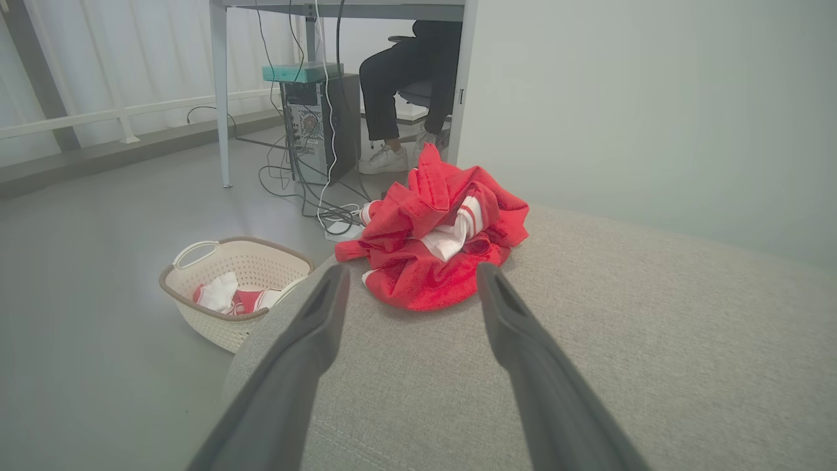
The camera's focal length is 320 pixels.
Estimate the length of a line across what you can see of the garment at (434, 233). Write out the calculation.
Real size: about 17.1 cm
Edges: (375, 296), (490, 175)
Size in pixels = sqrt((490 - 375)^2 + (296 - 175)^2) = 167 px
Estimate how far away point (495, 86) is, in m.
0.795
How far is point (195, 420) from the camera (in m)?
0.609
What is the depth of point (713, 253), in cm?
43.4
